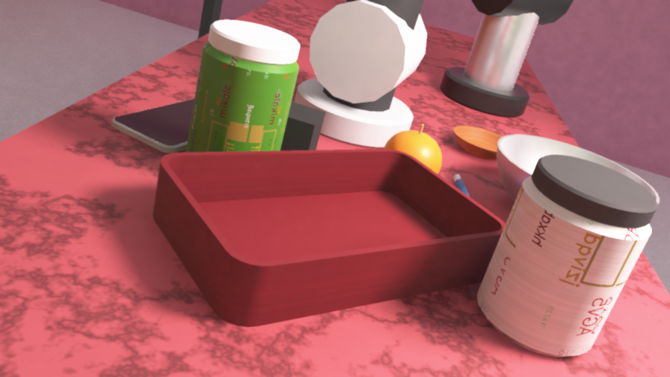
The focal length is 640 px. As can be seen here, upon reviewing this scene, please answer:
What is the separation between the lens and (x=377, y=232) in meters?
0.551

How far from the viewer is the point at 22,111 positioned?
244.9cm

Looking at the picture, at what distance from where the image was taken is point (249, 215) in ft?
1.711

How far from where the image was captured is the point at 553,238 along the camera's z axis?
0.419 metres

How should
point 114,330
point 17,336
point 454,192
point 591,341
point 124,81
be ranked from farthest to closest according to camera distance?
point 124,81 > point 454,192 > point 591,341 > point 114,330 > point 17,336

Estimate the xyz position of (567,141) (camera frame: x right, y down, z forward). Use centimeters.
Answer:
(35.0, -7.0, 97.1)

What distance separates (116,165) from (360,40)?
293mm

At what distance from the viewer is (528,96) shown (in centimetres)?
102.8

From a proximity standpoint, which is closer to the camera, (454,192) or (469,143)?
(454,192)

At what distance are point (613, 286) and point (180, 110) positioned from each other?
1.479ft

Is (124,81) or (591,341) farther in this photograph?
(124,81)

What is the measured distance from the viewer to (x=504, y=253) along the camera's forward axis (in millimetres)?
455

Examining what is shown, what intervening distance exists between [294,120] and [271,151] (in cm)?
8.8

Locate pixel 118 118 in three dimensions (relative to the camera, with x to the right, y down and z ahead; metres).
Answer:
(-0.207, -0.067, 0.618)

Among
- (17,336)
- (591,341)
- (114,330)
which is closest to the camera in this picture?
(17,336)

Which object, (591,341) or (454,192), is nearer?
(591,341)

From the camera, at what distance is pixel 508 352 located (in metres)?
0.445

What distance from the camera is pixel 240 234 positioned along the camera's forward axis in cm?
49.2

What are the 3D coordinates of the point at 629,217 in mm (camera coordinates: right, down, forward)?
(186, 18, 406)

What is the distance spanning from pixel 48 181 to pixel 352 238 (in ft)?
0.795

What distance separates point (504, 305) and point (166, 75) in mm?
519

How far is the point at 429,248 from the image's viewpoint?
46.3 cm

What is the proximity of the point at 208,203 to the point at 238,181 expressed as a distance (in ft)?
0.101
